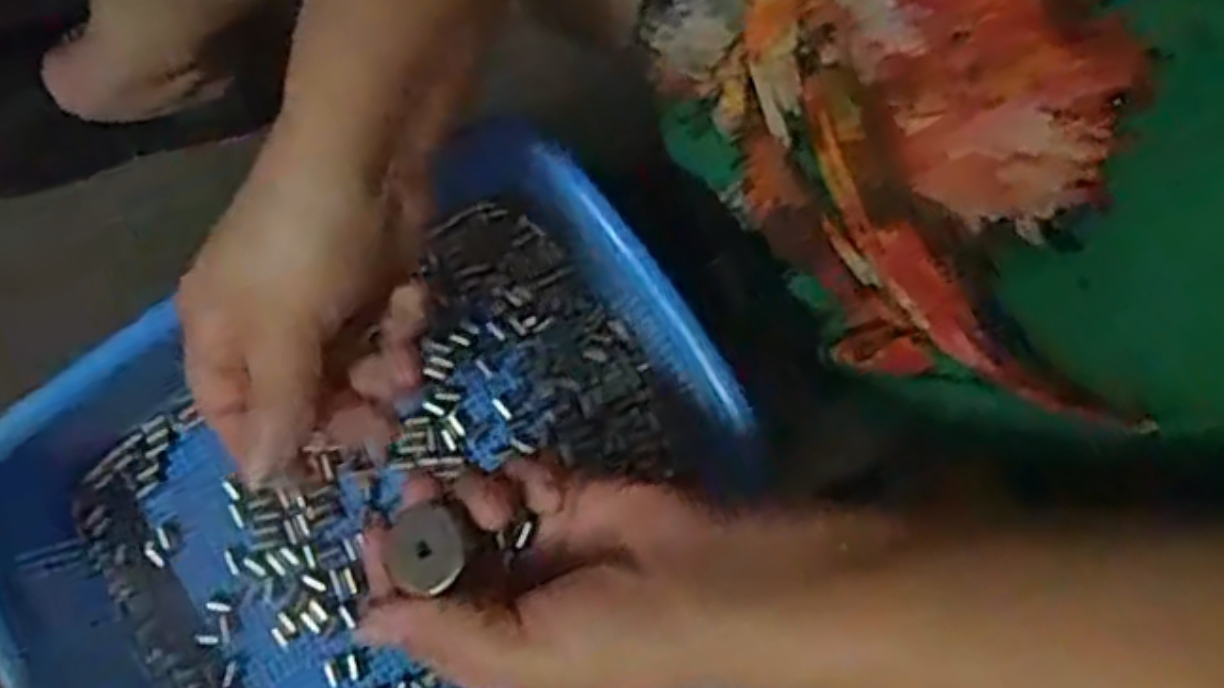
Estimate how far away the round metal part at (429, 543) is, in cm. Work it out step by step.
Edges: (428, 500), (428, 599)
Actual size ≈ 3.3 cm
Apparent size = 599 - 500 = 99 px
Focal length ≈ 1140 px
Distance = focal length × actual size / apparent size = 1140 × 3.3 / 99 = 38.0 cm
